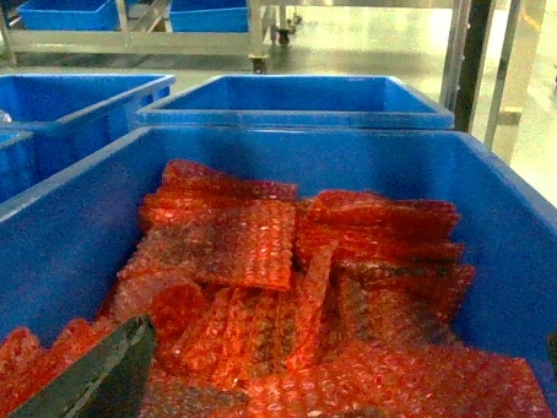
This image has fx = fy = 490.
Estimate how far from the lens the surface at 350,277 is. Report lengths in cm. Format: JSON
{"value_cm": 41.8}
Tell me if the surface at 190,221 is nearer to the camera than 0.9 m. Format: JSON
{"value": true}
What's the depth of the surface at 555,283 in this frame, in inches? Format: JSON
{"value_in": 10.3}
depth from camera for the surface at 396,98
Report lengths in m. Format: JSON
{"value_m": 0.822}
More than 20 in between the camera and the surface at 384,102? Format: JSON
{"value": true}
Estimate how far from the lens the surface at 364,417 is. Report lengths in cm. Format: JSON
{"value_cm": 23.4}
